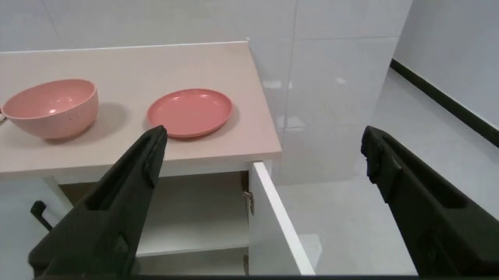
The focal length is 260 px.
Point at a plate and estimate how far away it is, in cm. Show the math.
Pixel: (191, 111)
Edge pixels: (146, 113), (231, 113)
Span in pixels = 231 - 146 = 85 px
Physical span ≈ 16.6 cm
Depth = focal length * physical span / span in pixels = 260 * 16.6 / 85 = 50.8 cm
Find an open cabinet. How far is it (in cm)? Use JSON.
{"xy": [195, 225], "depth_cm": 72.2}
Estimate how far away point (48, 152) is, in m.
0.451
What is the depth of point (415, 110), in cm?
167.9
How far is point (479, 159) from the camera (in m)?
1.377
